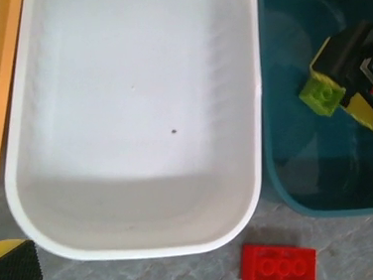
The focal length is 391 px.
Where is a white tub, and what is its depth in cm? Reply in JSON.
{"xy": [128, 94], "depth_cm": 31.4}
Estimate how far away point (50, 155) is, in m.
0.280
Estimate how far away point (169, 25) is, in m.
0.341
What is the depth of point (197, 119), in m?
0.336
